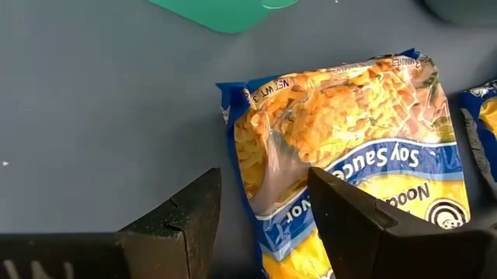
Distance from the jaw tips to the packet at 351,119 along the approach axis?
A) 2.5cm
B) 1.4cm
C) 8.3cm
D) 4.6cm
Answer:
B
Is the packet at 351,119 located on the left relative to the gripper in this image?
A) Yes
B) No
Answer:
B
